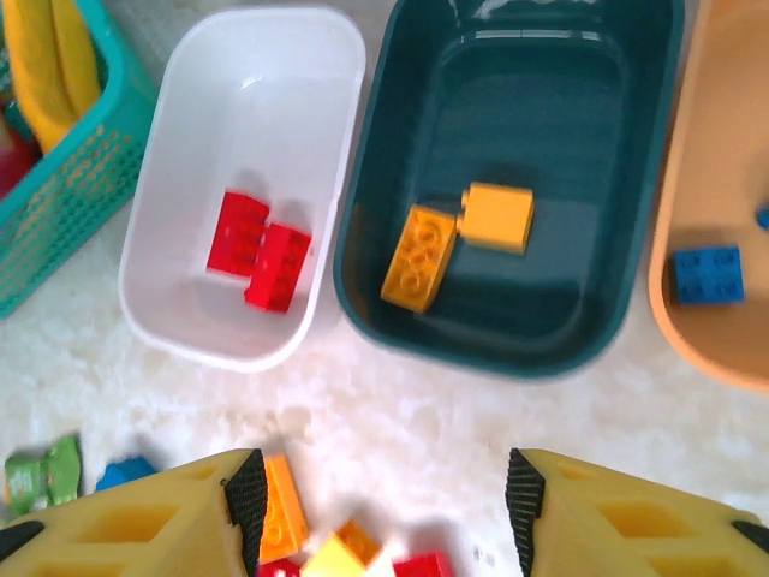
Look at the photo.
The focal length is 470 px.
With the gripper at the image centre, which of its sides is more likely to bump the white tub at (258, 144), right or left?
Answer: left
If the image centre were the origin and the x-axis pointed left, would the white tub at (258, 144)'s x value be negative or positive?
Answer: positive
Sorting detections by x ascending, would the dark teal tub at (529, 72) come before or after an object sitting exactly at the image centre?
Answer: after
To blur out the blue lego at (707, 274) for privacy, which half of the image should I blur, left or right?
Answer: right
